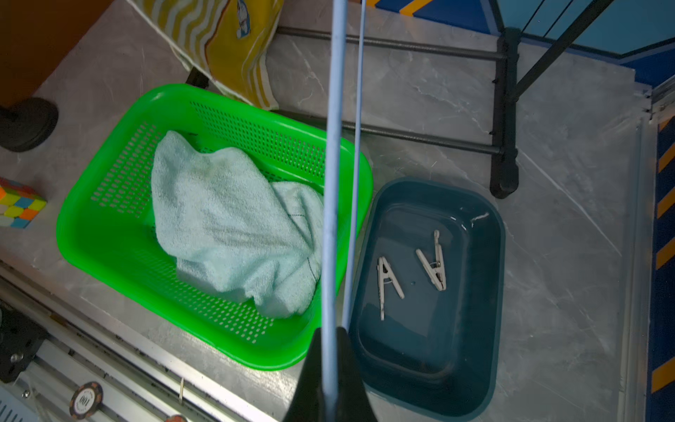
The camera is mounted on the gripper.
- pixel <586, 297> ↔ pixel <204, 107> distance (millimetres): 610
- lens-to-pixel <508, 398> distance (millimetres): 301
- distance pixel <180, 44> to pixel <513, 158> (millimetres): 467
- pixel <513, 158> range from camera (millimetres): 365
